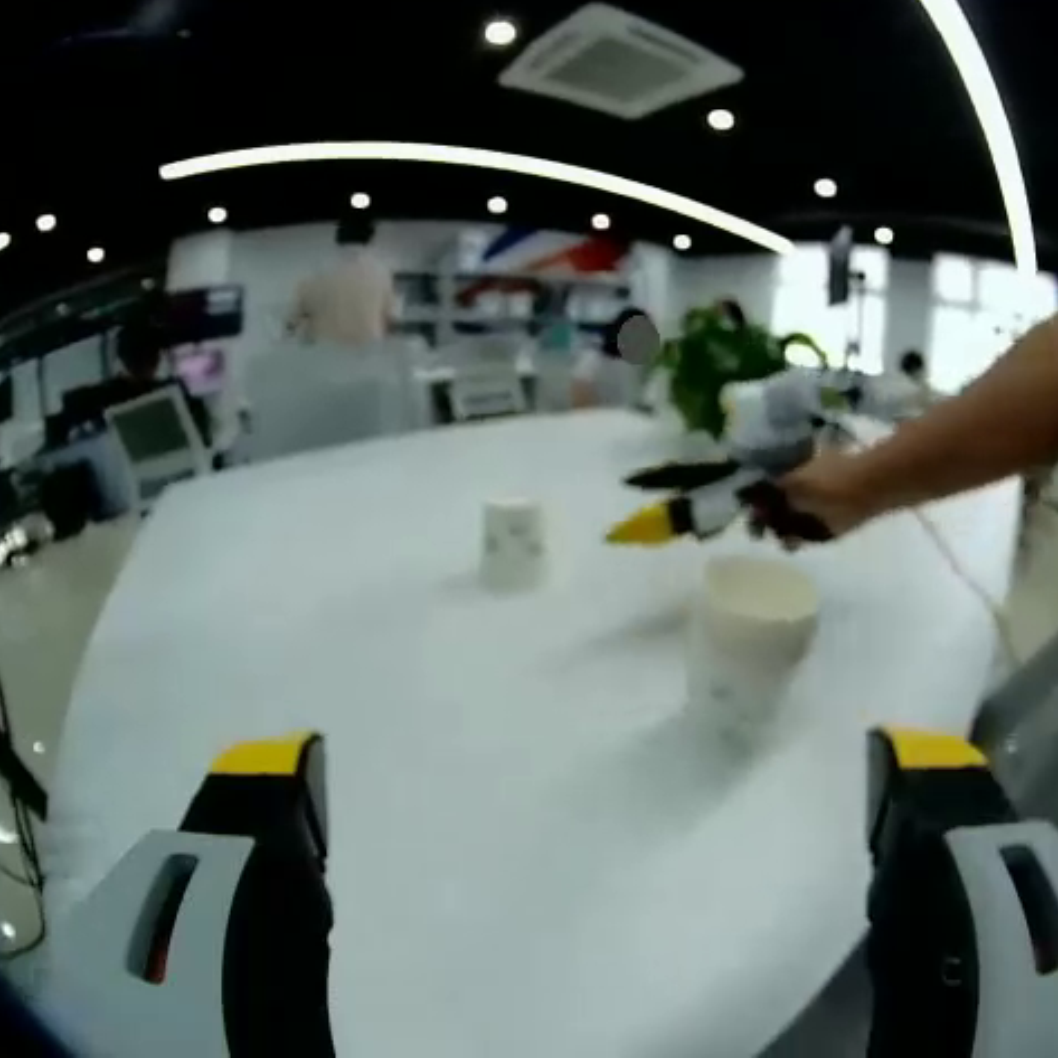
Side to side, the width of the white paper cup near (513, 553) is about 5.6 centimetres.
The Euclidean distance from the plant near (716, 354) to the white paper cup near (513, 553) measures 54.7 centimetres.
